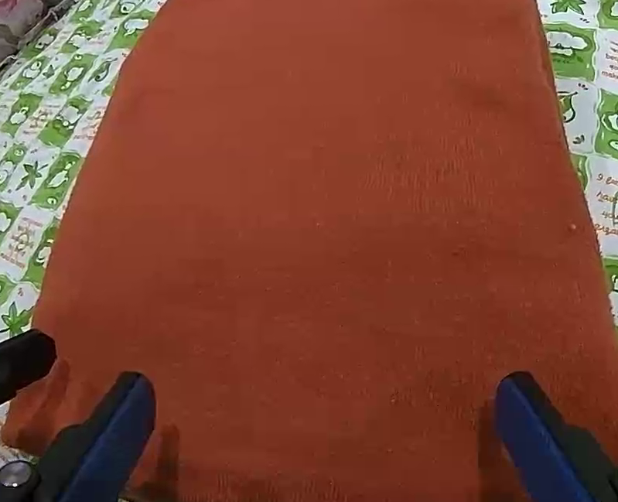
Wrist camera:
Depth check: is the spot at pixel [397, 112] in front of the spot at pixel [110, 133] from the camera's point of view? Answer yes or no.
yes
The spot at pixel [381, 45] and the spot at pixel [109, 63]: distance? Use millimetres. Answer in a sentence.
They're about 242 mm apart.
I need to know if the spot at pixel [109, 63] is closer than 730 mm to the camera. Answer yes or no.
yes
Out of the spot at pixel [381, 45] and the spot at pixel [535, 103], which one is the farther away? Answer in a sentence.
The spot at pixel [381, 45] is further.
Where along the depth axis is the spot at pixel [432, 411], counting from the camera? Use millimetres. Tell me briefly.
129 mm or so.
